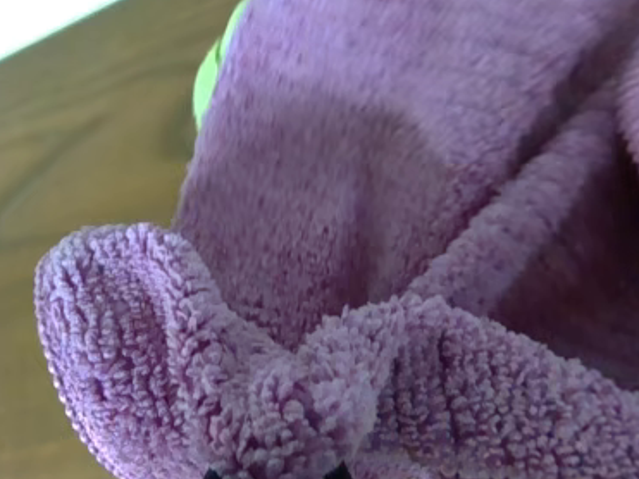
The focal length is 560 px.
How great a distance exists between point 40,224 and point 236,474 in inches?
10.27

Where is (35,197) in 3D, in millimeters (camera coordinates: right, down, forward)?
(-154, -23, 291)

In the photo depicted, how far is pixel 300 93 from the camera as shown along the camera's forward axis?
189mm

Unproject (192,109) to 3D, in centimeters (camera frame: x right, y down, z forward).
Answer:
(-6.2, -6.3, 26.7)

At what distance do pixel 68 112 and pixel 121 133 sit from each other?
0.133ft

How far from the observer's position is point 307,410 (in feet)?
0.24

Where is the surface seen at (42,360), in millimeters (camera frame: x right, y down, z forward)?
(-141, 62, 272)

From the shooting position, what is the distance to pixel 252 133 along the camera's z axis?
0.617 feet

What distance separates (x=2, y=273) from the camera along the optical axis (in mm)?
290

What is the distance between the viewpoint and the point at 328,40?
0.19 m

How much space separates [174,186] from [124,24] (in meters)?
0.10

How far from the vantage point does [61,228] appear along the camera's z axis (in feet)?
0.92

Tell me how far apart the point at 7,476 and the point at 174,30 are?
242 millimetres

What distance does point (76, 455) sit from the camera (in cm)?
25.6

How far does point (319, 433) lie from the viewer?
71mm

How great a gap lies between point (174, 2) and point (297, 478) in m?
0.27

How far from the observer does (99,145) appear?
0.927ft

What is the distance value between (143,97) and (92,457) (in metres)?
0.18
